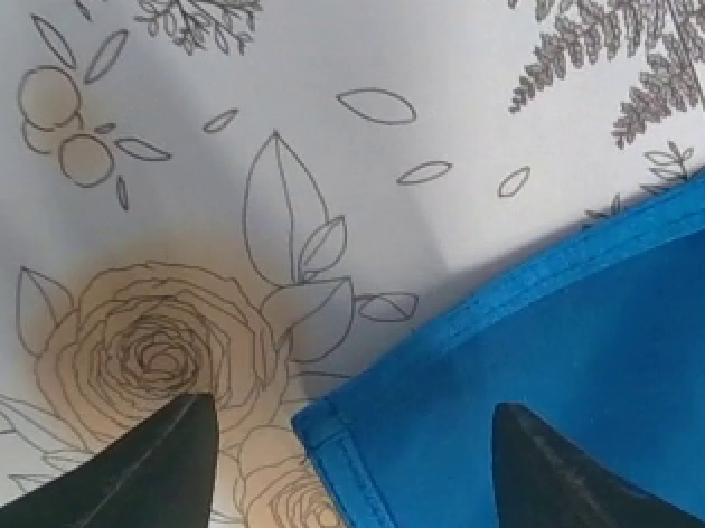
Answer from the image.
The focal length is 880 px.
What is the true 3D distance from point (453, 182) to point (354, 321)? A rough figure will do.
1 inch
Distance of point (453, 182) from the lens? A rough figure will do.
6 inches
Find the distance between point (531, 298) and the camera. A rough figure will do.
6 inches
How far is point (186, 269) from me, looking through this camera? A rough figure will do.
6 inches
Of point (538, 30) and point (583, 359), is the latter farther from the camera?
Yes
